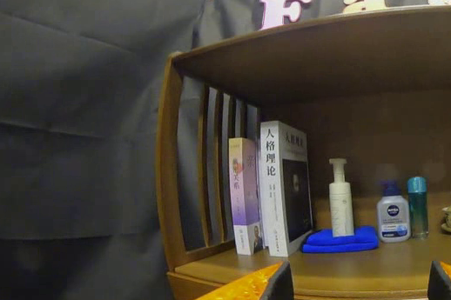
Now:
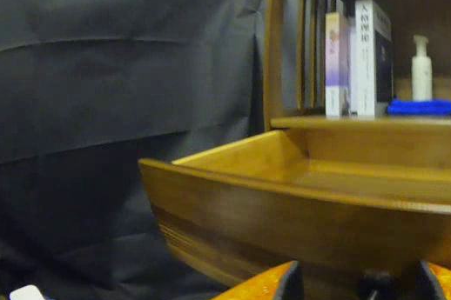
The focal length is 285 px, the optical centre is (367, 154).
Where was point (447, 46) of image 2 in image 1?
[370, 155]
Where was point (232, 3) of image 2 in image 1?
[151, 94]
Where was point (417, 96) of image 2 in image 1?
[336, 228]
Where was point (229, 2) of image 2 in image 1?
[148, 90]
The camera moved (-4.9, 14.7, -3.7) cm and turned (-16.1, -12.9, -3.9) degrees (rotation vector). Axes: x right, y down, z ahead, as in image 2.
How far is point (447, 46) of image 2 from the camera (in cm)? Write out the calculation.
In image 1: (370, 155)
Lens distortion: too large to triangulate
Depth ≈ 65.3 cm
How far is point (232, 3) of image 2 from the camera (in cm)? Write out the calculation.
In image 1: (151, 94)
Lens distortion: too large to triangulate
Depth ≈ 93.2 cm
